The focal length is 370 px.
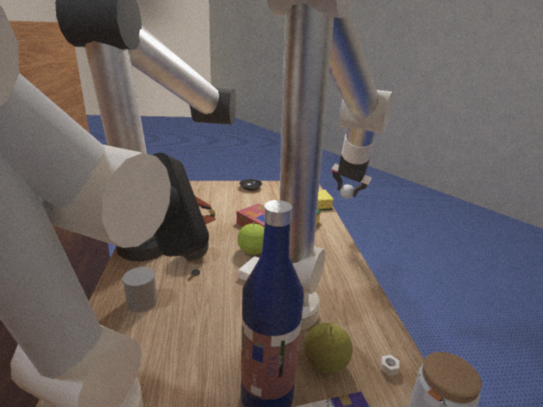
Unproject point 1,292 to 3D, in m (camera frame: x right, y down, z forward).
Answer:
(-0.232, 0.077, 0.314)

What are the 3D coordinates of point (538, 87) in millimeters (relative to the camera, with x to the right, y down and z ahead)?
(1706, -740, 2344)

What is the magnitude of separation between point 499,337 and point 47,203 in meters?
1.793

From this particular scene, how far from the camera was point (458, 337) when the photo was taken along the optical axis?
5.110 ft

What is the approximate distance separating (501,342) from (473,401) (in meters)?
1.359

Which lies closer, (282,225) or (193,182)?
(282,225)

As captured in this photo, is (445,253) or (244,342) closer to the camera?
(244,342)

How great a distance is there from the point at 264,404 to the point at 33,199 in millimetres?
370

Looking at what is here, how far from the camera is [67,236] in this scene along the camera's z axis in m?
0.987

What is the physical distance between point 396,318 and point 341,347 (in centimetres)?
19.6

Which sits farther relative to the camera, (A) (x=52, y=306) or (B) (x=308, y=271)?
(B) (x=308, y=271)

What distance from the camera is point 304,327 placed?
638mm

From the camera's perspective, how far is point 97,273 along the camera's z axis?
1210mm

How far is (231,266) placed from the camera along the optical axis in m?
0.806

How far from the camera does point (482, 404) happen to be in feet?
4.175

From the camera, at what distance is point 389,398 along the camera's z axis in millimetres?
531

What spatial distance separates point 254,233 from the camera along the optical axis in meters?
0.819
